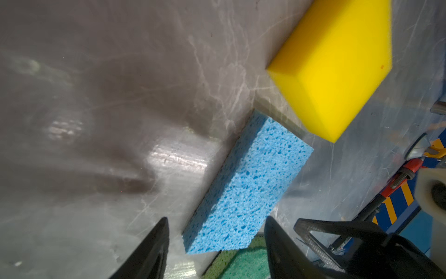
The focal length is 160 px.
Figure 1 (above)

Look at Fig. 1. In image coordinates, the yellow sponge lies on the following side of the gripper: right.
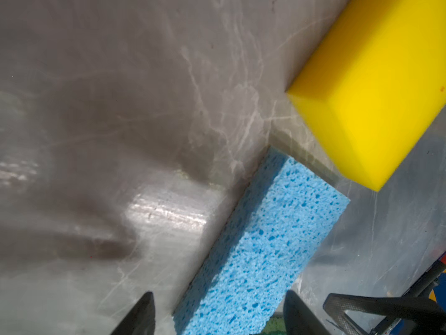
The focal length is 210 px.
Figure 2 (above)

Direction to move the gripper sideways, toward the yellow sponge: right.
